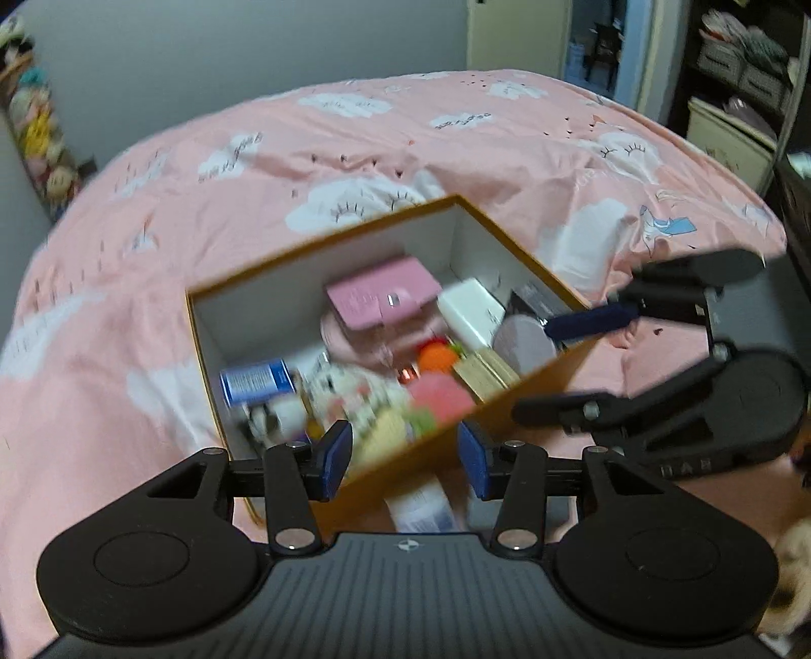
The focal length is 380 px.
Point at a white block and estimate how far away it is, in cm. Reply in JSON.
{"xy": [469, 309], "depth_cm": 39.1}
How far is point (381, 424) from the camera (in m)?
0.273
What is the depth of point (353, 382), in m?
0.311
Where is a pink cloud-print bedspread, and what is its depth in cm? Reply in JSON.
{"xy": [355, 142], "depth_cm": 66.3}
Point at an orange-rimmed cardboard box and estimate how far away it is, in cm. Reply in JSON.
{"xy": [317, 243], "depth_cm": 33.2}
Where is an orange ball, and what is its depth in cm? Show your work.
Location: (436, 355)
Opposite edges: (417, 357), (459, 357)
Apparent size = 459 - 417 = 42 px
True size ≈ 4.0 cm
Distance from the camera = focal length * true size / apparent size = 380 * 4.0 / 42 = 36.2 cm
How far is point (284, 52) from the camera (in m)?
1.454
